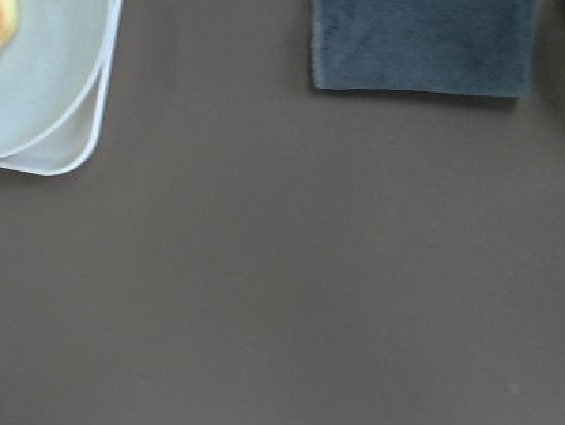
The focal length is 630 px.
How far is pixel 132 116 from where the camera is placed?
415mm

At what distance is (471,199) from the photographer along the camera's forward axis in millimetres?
387

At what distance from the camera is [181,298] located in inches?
16.06

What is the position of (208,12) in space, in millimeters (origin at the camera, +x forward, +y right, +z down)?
(410, -48, -131)

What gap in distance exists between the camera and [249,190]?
404mm

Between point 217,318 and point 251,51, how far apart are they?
0.570ft

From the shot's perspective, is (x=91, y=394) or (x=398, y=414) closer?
(x=398, y=414)

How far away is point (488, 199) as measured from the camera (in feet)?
1.267

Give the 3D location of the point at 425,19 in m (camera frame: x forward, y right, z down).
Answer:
(0.389, 0.086, -0.116)

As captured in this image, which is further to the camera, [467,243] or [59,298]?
[59,298]

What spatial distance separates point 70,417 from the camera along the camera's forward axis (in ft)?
1.364

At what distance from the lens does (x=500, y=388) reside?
0.380m

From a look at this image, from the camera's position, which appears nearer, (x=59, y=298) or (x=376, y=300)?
(x=376, y=300)

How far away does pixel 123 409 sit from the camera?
0.411 m

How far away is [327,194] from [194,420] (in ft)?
0.554

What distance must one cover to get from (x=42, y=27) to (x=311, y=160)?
0.663ft

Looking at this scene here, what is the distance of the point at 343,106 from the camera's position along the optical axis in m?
0.399

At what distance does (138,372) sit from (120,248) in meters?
0.083

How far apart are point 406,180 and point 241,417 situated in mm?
181

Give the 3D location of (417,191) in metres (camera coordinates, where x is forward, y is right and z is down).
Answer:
(0.392, 0.081, -0.013)

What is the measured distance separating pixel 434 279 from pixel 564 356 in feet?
0.269
